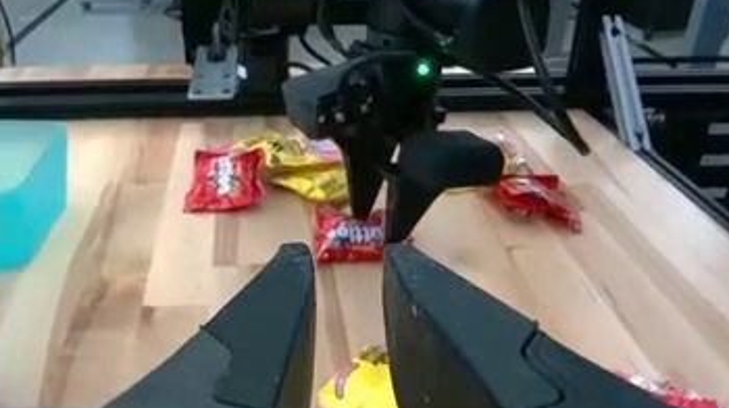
Operator: The red candy packet at (225, 177) remains still. In the picture, must the yellow packet at (355, 398) travel down or up to get to it?
Robot: up
Operator: From the camera's view, to reach the red candy packet at (225, 177), which way must the yellow packet at (355, 398) travel horizontally?
Robot: left
Operator: Against the red candy packet at (225, 177) as a reference, what is the depth of the yellow packet at (355, 398) relative to the camera? Answer farther or closer.
Robot: closer
